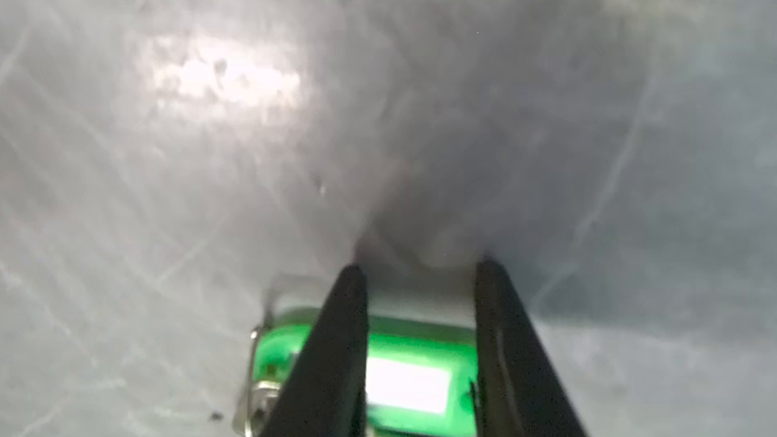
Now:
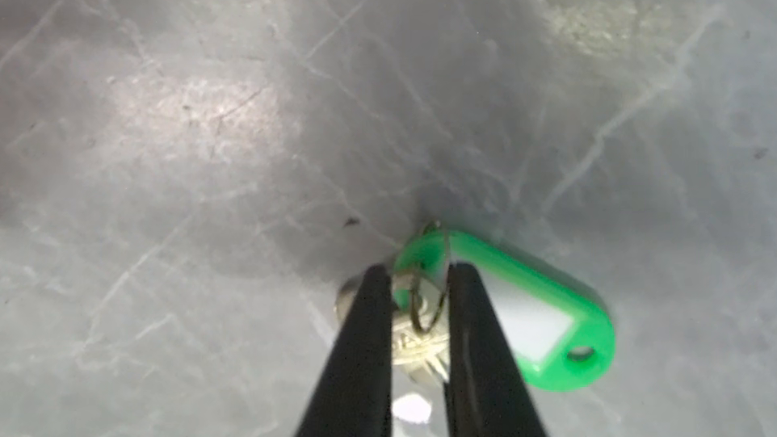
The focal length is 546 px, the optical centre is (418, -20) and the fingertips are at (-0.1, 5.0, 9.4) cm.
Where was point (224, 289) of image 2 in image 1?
out of view
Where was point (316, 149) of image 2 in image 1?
[175, 356]
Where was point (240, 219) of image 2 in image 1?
[112, 406]
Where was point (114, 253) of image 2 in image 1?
[1, 423]
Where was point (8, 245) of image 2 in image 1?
out of view
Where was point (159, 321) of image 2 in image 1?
out of view
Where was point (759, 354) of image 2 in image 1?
out of view
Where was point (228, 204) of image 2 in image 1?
[99, 394]
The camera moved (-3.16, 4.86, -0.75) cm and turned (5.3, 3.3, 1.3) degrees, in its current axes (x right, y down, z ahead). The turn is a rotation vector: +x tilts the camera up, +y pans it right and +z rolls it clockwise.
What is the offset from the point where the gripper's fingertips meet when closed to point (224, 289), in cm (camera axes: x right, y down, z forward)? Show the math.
In image 1: out of view, so can't triangulate
Estimated depth: about 11.0 cm
Right of the camera: about -3.9 cm
Down from the camera: about 5.9 cm
From the fingertips = (right, down, depth) - fingertips = (-3.9, 5.9, 11.0) - (-0.1, 5.0, 9.4) = (-3.8, 0.9, 1.6) cm
If I closed now, would that point be between the fingertips? maybe
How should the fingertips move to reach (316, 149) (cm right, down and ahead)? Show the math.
In image 1: (175, 356)
Lens distortion: small
Corrected for the turn = (175, 356) rotated by (-5.3, -3.3, -1.3) degrees = (126, 455)
Parallax in y = 455 - 149 = 306 px
Pixels from centre = 455 - (-20) = 475 px
Depth = (focal length * move down - pixels from centre * move ahead) / parallax = (546 * 4.86 - 475 * (-0.75)) / 306 = (2653.56 - (-356.25)) / 306 = 3009.81 / 306 = 9.8 cm
Right of the camera: about -1.9 cm
Down from the camera: about 2.9 cm
From the fingertips = (right, down, depth) - fingertips = (-1.9, 2.9, 9.8) - (-0.1, 5.0, 9.4) = (-1.8, -2.1, 0.4) cm
If I closed now, would that point be between the fingertips? maybe
